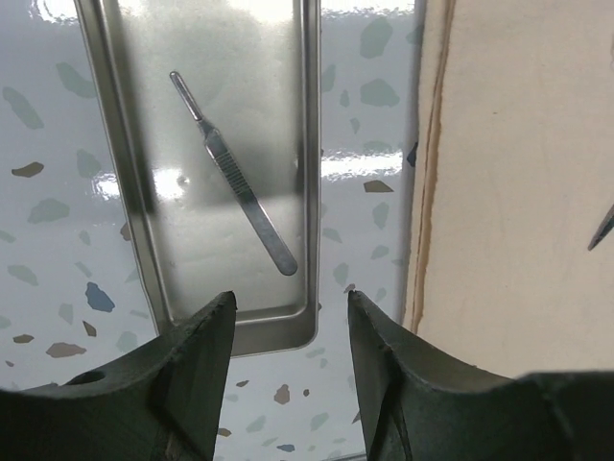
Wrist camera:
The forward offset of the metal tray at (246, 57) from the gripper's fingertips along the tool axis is 0.094 m.
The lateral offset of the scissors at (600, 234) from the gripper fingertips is 0.209 m right.
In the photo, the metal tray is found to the left of the gripper.
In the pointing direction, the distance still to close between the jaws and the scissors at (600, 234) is 0.089 m.
